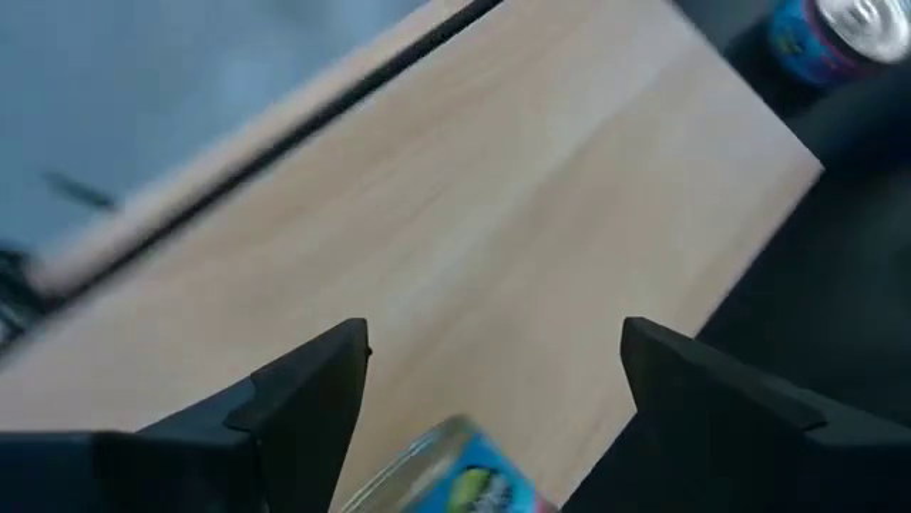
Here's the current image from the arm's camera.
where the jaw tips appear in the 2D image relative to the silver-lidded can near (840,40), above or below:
Below
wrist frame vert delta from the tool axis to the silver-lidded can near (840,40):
Up by 90 mm
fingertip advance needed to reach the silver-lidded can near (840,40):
242 mm
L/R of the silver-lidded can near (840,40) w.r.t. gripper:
Right
